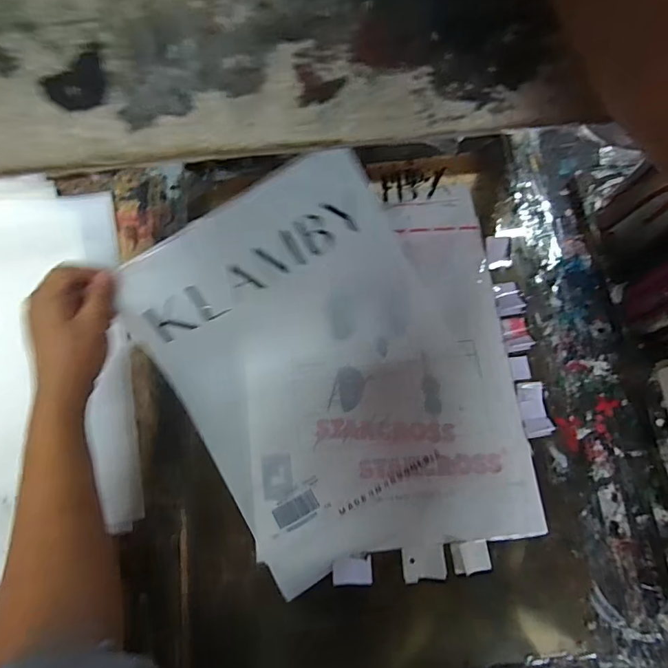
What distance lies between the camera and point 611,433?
0.495m

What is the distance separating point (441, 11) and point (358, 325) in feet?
1.425

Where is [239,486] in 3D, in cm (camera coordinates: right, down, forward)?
(-10.2, 16.3, 45.8)

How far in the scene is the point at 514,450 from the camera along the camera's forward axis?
481 millimetres

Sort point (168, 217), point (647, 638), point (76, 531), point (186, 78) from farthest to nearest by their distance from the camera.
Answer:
point (168, 217), point (647, 638), point (76, 531), point (186, 78)

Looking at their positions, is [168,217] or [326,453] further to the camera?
[168,217]

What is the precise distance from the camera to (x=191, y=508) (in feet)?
1.478

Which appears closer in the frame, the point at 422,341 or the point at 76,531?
the point at 76,531

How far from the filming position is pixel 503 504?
0.463 m

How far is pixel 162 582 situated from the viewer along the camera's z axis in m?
0.417

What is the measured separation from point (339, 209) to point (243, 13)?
0.435 metres

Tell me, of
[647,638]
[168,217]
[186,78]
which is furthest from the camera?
[168,217]

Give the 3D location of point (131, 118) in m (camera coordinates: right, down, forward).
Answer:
(-0.035, -0.037, 0.078)

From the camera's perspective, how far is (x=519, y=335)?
52.8cm

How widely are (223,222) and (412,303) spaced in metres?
0.226

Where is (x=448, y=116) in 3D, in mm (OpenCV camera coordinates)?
(20, -38, 85)

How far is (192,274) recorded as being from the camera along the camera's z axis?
1.512 ft

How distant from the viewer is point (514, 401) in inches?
19.67

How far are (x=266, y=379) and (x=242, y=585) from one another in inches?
8.33

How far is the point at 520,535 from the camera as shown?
17.85 inches

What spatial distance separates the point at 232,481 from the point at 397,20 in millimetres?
451

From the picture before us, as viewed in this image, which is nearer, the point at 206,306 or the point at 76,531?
the point at 76,531

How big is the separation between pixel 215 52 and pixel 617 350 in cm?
56.3
